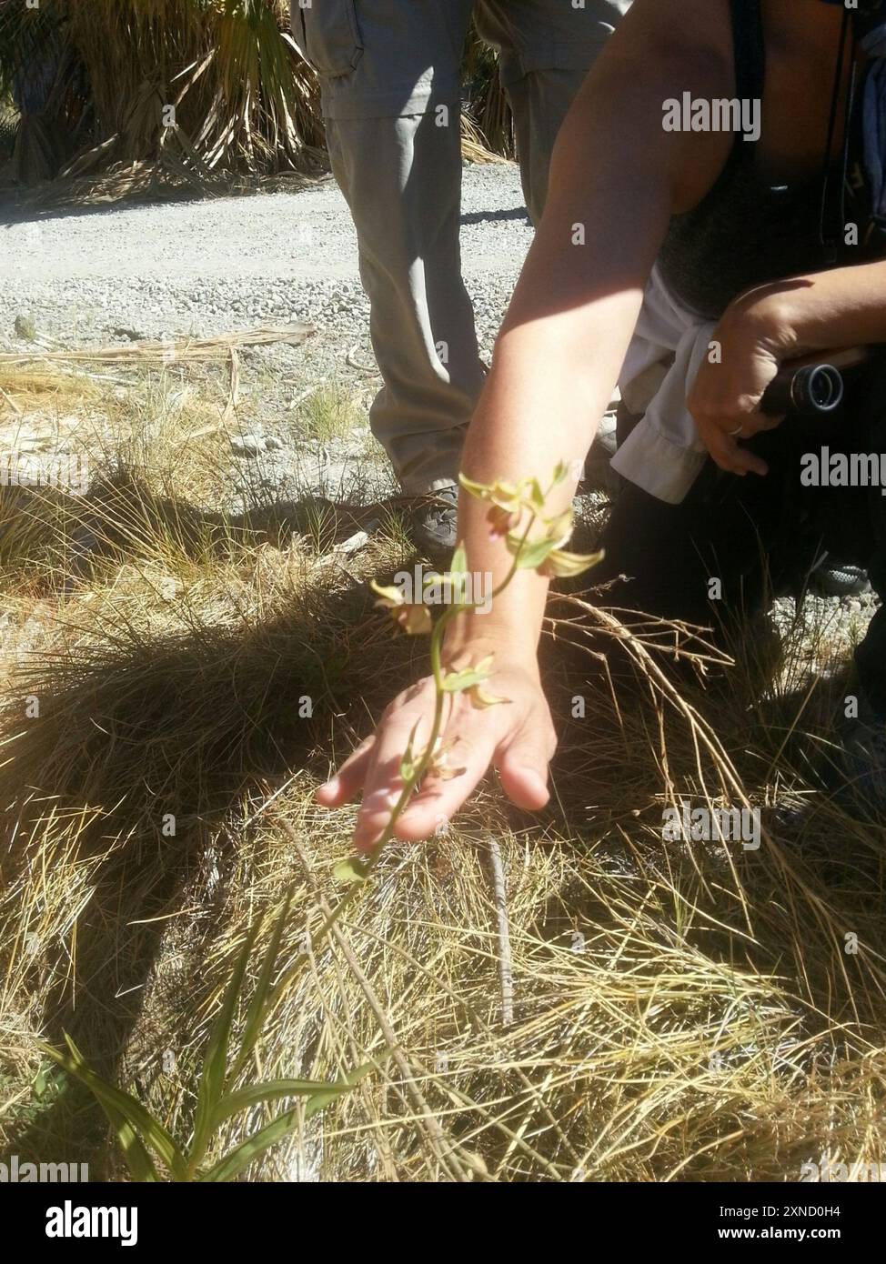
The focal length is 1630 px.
the green orchid plant at [223, 1059] span:
1.8 ft.
3D distance between the green orchid plant at [223, 1059] and the white shirt tied around waist at [662, 396]:
2.4 ft.
camera range to the green orchid plant at [223, 1059]:
3.6 ft.
which nearer the white shirt tied around waist vs the hiking boot at [602, 459]:
The white shirt tied around waist.
